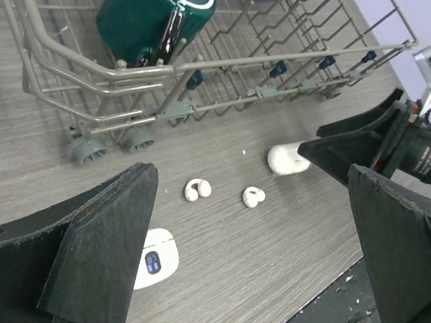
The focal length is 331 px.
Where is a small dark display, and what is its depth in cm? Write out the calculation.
Pixel: (155, 259)
Edge pixels: (151, 252), (155, 273)
Size in the image = sqrt((155 - 151)**2 + (273 - 252)**2) = 21 px
Real size ~ 1.8 cm
Depth = focal length * real size / size in the image = 331 * 1.8 / 21 = 28.4 cm
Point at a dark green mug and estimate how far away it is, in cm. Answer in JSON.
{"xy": [156, 3], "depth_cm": 27.1}
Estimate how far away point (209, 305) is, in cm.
30.8
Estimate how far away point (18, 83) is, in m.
0.294
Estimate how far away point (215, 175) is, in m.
0.372
